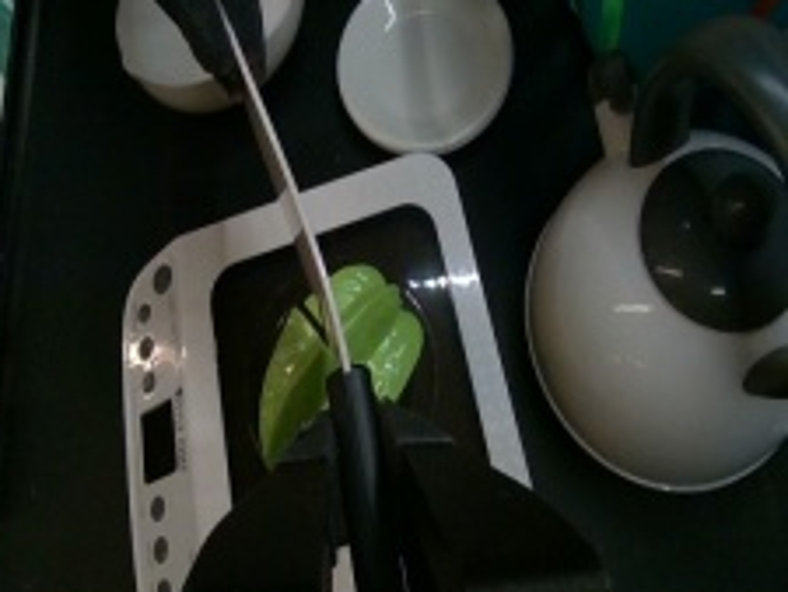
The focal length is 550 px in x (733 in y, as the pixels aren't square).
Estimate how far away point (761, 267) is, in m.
0.200
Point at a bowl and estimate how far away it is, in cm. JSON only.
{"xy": [159, 47], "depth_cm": 34.9}
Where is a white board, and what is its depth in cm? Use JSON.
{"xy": [215, 303], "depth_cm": 28.3}
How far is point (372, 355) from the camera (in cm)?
23.0
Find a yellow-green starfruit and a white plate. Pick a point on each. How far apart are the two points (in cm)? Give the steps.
Yellow-green starfruit: pixel (365, 345), depth ≈ 22.9 cm
White plate: pixel (425, 57), depth ≈ 33.3 cm
Offset across the image ≈ 13.9 cm
Depth offset = 33.3 - 22.9 = 10.4 cm
Total distance = √(offset across the image² + depth offset²) = √(13.9² + 10.4²) = 17.4 cm
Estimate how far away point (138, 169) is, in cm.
35.0
